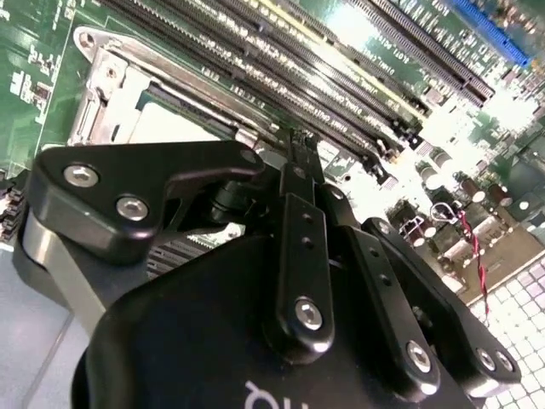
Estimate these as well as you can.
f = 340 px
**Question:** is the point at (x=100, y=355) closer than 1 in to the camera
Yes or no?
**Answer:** no

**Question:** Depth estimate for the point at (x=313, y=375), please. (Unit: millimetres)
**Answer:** Looks like 64 mm.

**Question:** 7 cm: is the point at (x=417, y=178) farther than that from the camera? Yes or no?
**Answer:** yes

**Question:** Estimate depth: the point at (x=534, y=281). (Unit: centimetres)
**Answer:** 15.3 cm.

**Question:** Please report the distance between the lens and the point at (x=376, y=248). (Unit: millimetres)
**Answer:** Its depth is about 101 mm.

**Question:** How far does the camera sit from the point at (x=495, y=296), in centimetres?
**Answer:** About 16.5 cm.

